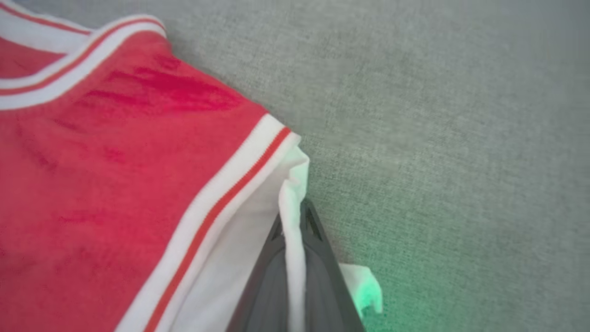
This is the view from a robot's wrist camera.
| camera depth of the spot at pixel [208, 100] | 10.1cm. |
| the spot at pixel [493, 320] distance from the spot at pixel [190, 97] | 17.7cm. |
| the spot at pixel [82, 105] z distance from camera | 9.8cm. |
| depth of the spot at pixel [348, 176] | 11.5cm. |
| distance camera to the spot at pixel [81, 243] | 8.6cm. |
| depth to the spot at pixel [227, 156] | 9.4cm. |
